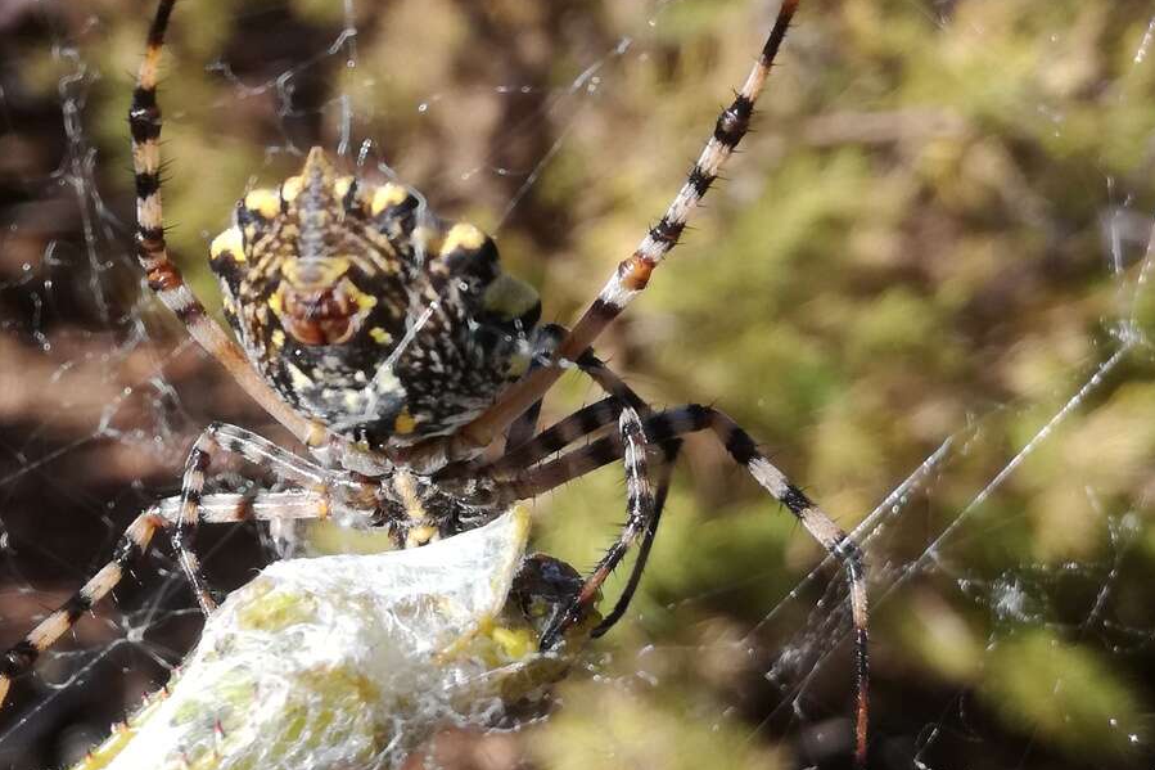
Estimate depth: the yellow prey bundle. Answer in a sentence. The yellow prey bundle is at a depth of 8.4 cm.
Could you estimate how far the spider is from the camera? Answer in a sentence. The z-distance from the camera to the spider is 10.3 cm.
